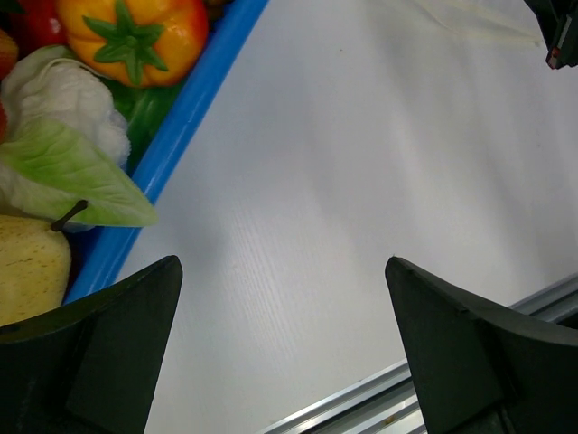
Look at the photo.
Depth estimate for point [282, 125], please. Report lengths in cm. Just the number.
35.2

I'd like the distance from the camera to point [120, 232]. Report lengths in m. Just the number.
0.193

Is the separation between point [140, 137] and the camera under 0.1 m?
no

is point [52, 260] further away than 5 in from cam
yes

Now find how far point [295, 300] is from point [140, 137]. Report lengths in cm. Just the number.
20.7

